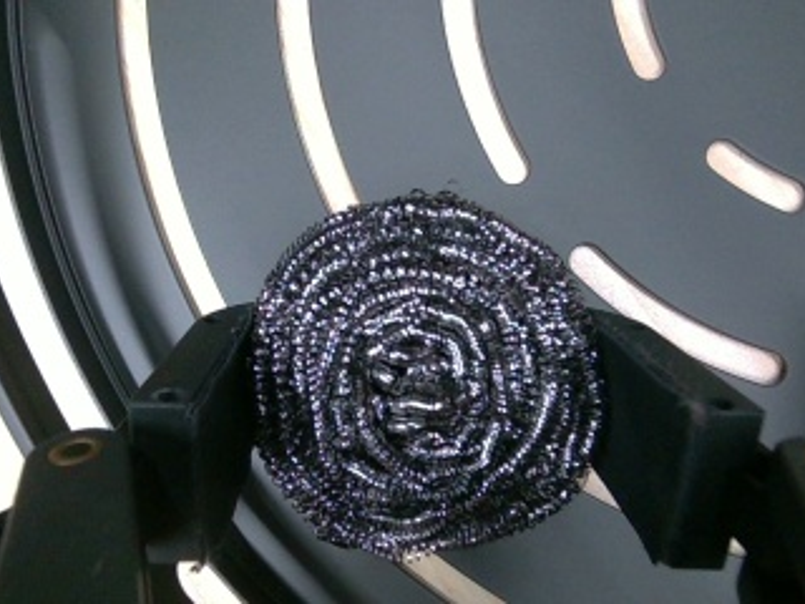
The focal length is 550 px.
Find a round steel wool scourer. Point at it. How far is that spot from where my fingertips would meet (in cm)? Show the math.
Where the fingertips would meet: pixel (404, 333), depth: about 11.2 cm
Round steel wool scourer: pixel (431, 388), depth: about 7.9 cm
Ahead = object depth - fingertip depth = 7.9 - 11.2 = -3.3 cm
Right of the fingertips: about 0.1 cm
Down from the fingertips: about 0.6 cm
Straight-line distance = sqrt(ahead^2 + right^2 + down^2) = sqrt((-3.3)^2 + 0.1^2 + 0.6^2) = 3.4 cm
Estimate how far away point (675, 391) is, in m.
0.070
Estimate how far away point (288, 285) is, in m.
0.083
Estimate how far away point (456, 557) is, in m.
0.133
